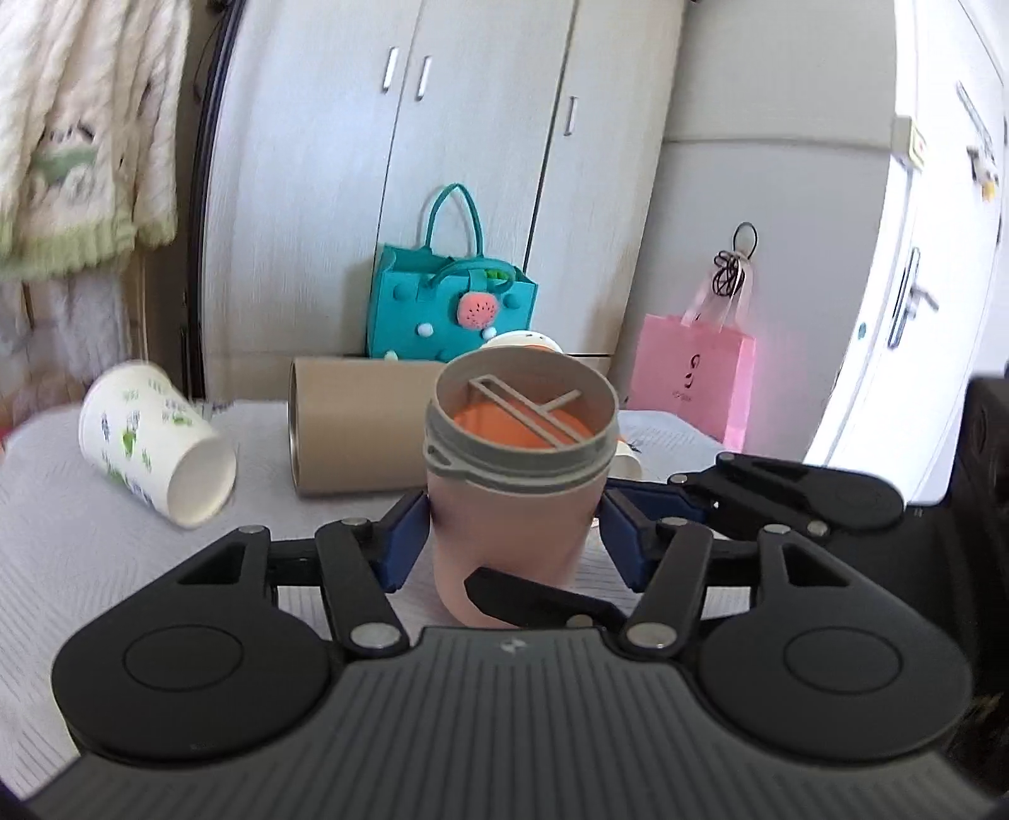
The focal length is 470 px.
Query: If I'm looking into the lens and want the tan cylinder at (355,414) moved next to the white paper cup at (142,434), do I move it to my right or left? Return JSON.
Result: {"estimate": "right"}
Query: Suppose the picture is mirrored top-to-bottom. Is the tan cylinder at (355,414) then to the right or left of the pink cup at (513,508)? Return JSON.
Result: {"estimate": "left"}
Query: If this photo were placed immediately to the left of another photo, would the white paper cup at (142,434) be closer to the join than to this photo's outer edge? Return JSON.
Result: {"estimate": "no"}
